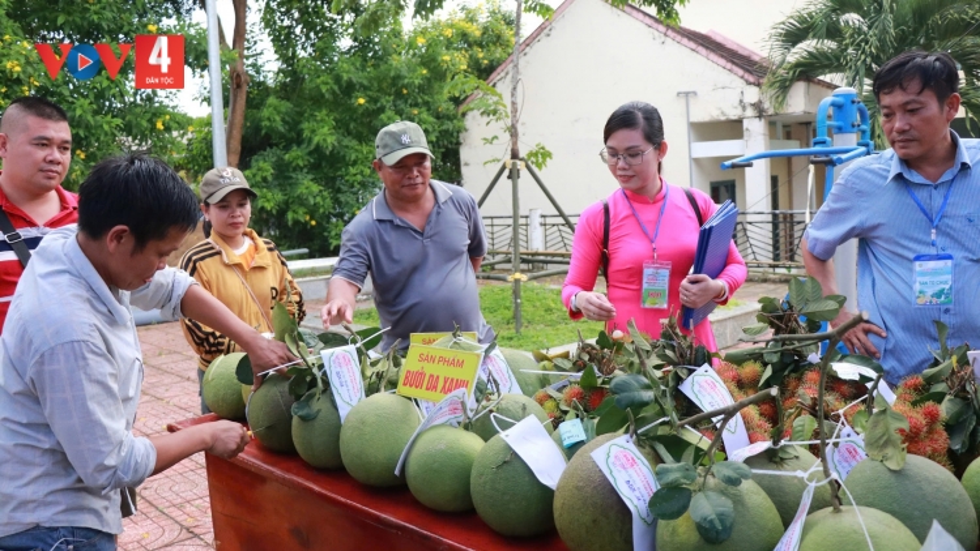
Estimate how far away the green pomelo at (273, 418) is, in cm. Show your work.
Endpoints: (273, 373), (275, 452)
True size ≈ 20.3 cm
Size in pixels = sqrt((275 - 273)^2 + (452 - 373)^2) = 79 px
Focal length ≈ 810 px
Depth = focal length * true size / size in pixels = 810 * 20.3 / 79 = 208.1 cm
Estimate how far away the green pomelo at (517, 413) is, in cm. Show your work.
Endpoints: (471, 426), (548, 418)
True size ≈ 16.9 cm
Size in pixels = sqrt((548 - 471)^2 + (426 - 418)^2) = 77 px
Depth = focal length * true size / size in pixels = 810 * 16.9 / 77 = 177.8 cm
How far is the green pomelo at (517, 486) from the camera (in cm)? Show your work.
Endpoints: (477, 454), (552, 532)
True size ≈ 20.1 cm
Size in pixels = sqrt((552 - 477)^2 + (532 - 454)^2) = 108 px
Depth = focal length * true size / size in pixels = 810 * 20.1 / 108 = 150.8 cm
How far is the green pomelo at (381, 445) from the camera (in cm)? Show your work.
Endpoints: (381, 392), (380, 487)
True size ≈ 21.1 cm
Size in pixels = sqrt((381 - 380)^2 + (487 - 392)^2) = 95 px
Depth = focal length * true size / size in pixels = 810 * 21.1 / 95 = 179.9 cm
